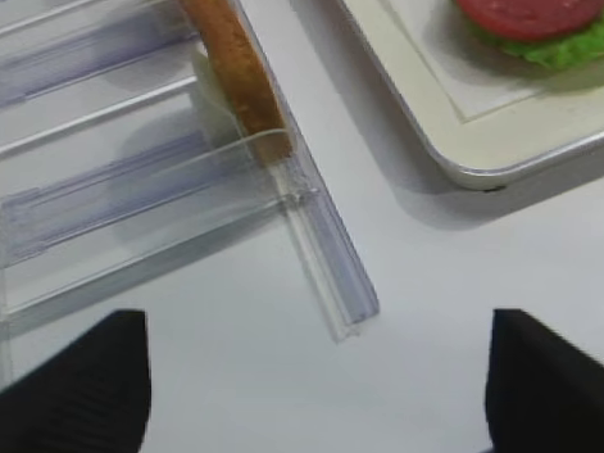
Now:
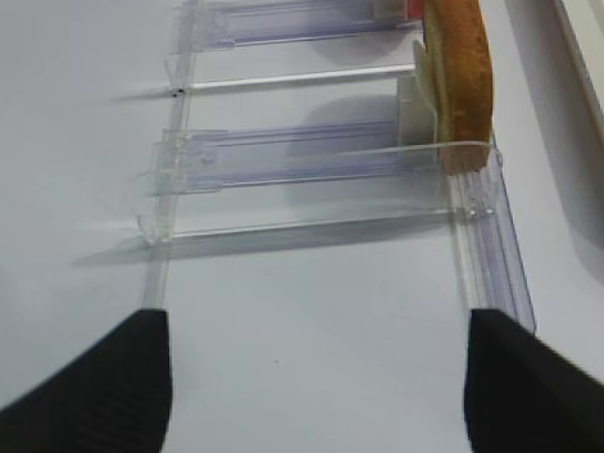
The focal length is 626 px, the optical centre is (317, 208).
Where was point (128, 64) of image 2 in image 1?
out of view
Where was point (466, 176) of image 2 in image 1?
[285, 163]
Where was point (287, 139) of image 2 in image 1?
[103, 178]
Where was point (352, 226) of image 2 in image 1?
[189, 245]
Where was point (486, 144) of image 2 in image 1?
[283, 129]
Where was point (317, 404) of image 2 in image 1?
[196, 431]
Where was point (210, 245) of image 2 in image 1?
[50, 310]
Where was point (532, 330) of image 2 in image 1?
[373, 290]
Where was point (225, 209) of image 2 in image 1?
[56, 269]
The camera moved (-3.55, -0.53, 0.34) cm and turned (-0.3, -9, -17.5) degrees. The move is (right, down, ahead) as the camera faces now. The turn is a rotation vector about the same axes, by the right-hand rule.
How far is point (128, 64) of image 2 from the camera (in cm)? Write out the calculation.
In image 1: out of view, so can't triangulate
Estimated depth ≈ 41.0 cm
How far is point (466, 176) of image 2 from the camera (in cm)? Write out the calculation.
In image 1: (285, 163)
Lens distortion: small
With the camera's turn undone = (285, 163) rotated by (0.3, 9, 17.5) degrees = (398, 167)
Parallax in x = 398 - 466 = -68 px
Pixels from centre = 398 - 317 = 81 px
Depth = (focal length * move right - pixels from centre * move ahead) / parallax = (626 * (-3.55) - 81 * 0.34) / (-68) = (-2222.3 - 27.54) / (-68) = -2249.84 / (-68) = 33.1 cm
